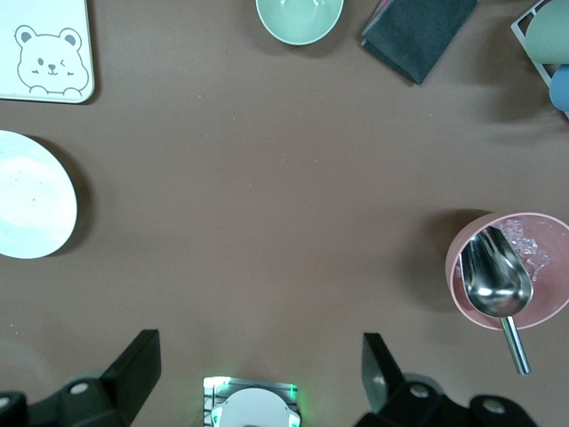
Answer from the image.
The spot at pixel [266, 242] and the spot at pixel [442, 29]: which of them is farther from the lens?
The spot at pixel [266, 242] is deeper.
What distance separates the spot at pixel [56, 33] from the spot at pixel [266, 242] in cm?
Best guess: 47.5 cm.
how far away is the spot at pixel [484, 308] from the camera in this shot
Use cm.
That's 54.7 cm.
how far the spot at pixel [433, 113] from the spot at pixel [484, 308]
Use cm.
The distance is about 32.3 cm.
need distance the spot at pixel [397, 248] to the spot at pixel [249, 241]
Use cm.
Close to 26.8 cm.
